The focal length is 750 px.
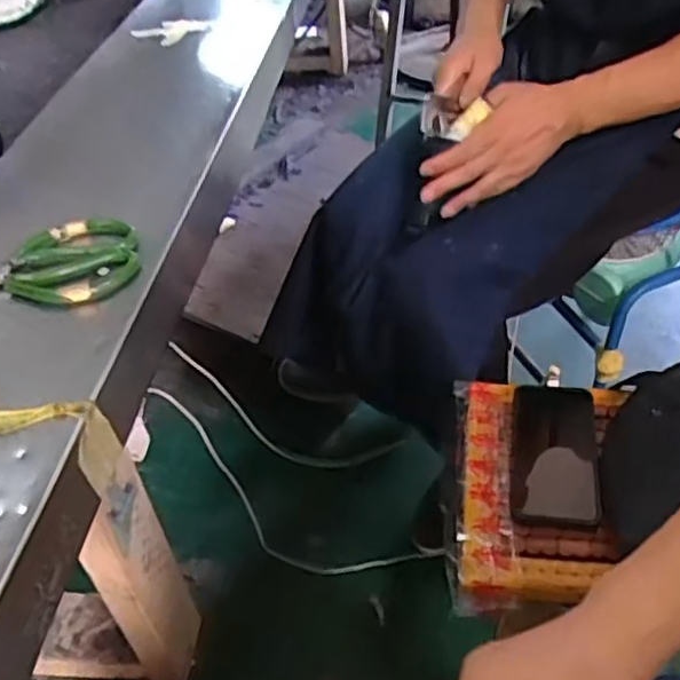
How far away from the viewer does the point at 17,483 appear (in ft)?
1.470

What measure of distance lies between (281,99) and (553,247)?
1.523 metres

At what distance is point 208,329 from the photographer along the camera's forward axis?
1418 mm

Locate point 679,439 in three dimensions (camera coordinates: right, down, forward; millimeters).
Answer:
(302, 88, 659)

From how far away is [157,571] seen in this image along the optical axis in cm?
88.8

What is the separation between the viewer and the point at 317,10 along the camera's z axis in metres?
2.381

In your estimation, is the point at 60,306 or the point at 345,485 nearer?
the point at 60,306

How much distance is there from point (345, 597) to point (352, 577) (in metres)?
0.029

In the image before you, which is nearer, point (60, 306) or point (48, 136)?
point (60, 306)

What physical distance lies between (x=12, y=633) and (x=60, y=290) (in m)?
0.273

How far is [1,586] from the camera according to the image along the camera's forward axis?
39.9 cm

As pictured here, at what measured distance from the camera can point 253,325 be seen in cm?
140.6

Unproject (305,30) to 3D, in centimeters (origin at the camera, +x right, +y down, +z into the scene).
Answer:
(-10.4, -93.9, 229.4)

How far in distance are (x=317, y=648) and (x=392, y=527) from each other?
0.655 ft

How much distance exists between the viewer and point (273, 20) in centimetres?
130.1

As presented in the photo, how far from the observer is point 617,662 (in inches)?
14.11

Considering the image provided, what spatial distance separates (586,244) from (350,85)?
1495mm

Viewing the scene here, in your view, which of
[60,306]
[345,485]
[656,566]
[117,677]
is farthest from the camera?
[345,485]

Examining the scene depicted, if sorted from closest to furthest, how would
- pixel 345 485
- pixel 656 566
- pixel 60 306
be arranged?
pixel 656 566, pixel 60 306, pixel 345 485

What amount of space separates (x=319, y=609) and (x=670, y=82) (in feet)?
2.616

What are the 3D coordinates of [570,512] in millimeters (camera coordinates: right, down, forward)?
(437, 326, 1401)

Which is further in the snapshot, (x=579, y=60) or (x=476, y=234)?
(x=579, y=60)

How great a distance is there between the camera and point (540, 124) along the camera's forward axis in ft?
2.575
